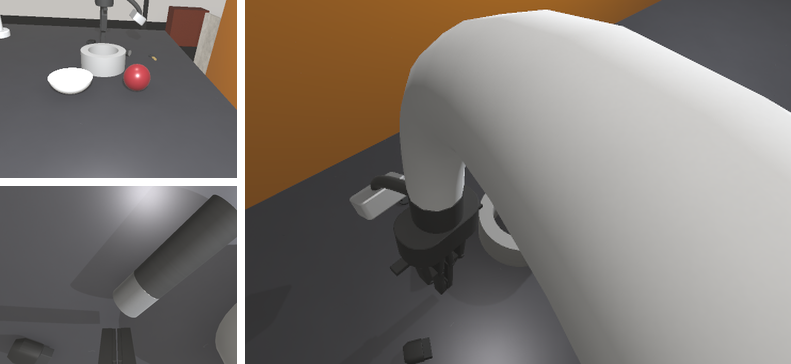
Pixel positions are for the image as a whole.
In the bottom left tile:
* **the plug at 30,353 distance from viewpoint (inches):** 5
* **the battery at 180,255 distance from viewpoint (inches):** 3
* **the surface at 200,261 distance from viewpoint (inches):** 3
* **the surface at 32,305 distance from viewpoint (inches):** 5
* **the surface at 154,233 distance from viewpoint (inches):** 4
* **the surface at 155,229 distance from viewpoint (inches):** 4
